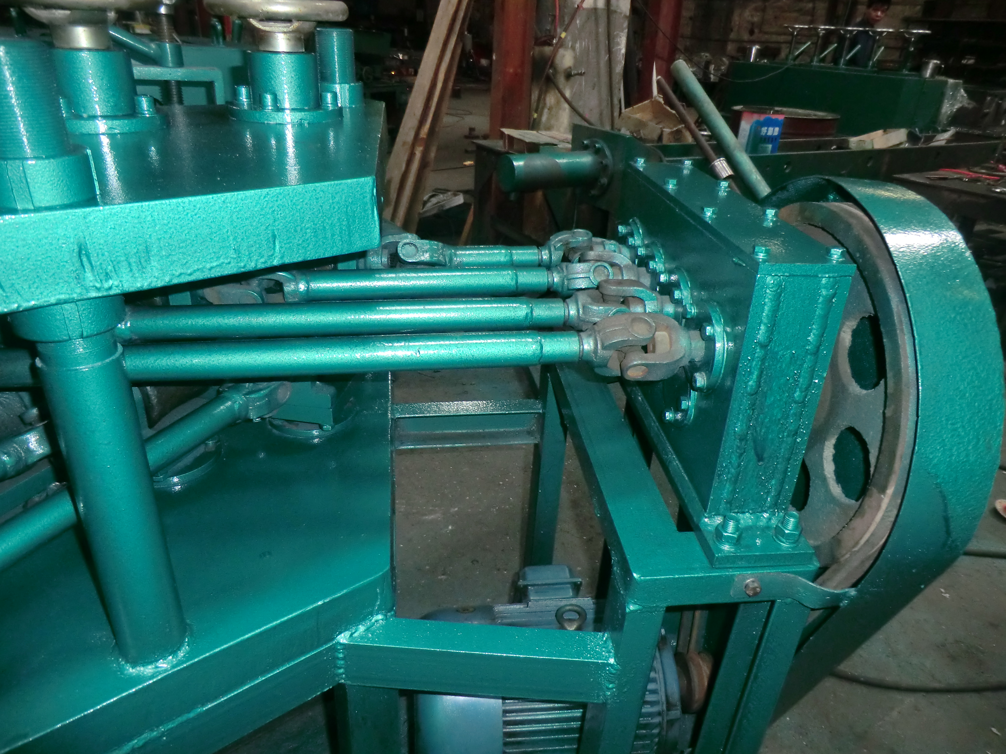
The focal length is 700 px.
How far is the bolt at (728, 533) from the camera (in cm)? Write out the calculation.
Endpoints: (728, 513), (728, 549)
Physical span ~ 3.7 cm
Span in pixels = 549 - 513 = 36 px
Distance from the camera = focal length * physical span / span in pixels = 700 * 3.7 / 36 = 71.9 cm
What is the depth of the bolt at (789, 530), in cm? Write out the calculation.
Endpoints: (787, 511), (787, 545)
Physical span ~ 3.7 cm
Span in pixels = 545 - 511 = 34 px
Distance from the camera = focal length * physical span / span in pixels = 700 * 3.7 / 34 = 76.2 cm
